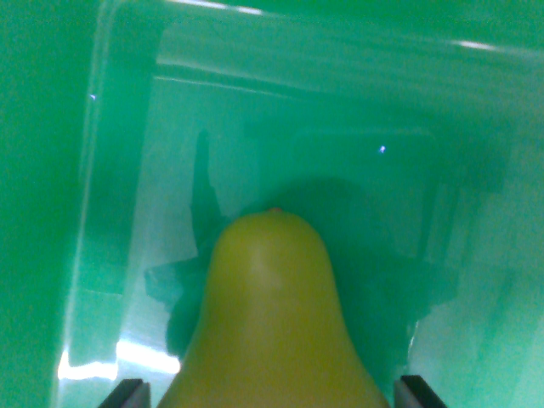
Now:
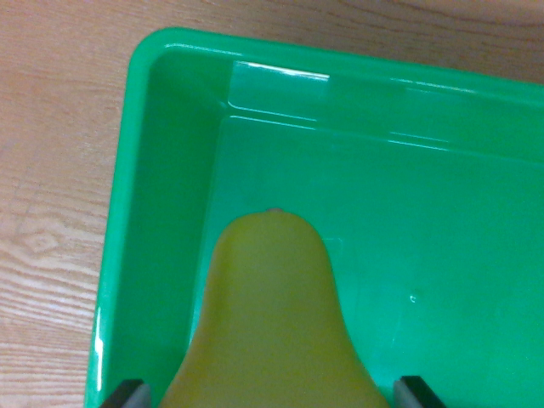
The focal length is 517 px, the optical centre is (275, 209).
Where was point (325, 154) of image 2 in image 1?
[376, 97]
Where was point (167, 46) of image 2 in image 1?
out of view
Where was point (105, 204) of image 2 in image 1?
out of view
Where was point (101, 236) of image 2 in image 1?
out of view
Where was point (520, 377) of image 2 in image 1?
out of view
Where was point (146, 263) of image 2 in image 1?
out of view
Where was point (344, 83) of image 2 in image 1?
out of view
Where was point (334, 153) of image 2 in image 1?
[401, 94]
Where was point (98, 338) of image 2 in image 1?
out of view
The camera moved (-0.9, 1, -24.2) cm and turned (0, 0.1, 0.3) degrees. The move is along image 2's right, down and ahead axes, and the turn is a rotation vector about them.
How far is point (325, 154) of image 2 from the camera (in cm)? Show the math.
Match in image 1: (376, 97)
Lens distortion: small
Corrected for the turn = (376, 97) rotated by (0, -0.1, -0.3) degrees = (374, 97)
Shift in y = 97 - 154 = -57 px
Pixels from centre = 97 - 209 = -112 px
Depth = (focal length * move down - pixels from centre * move ahead) / shift = (517 * 1 - (-112) * (-24.2)) / (-57) = (517 - 2710.4) / (-57) = -2193.4 / (-57) = 38.5 cm
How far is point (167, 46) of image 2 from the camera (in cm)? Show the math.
Match in image 1: out of view, so can't triangulate
Depth by eye ≈ 25.9 cm
